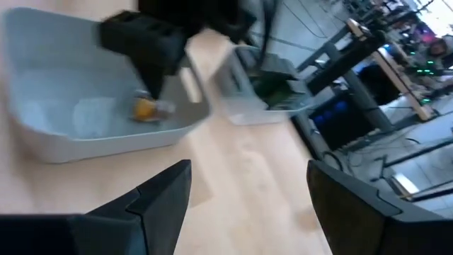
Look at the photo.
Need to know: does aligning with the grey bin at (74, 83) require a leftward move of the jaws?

yes

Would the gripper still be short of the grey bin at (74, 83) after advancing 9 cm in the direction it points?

yes

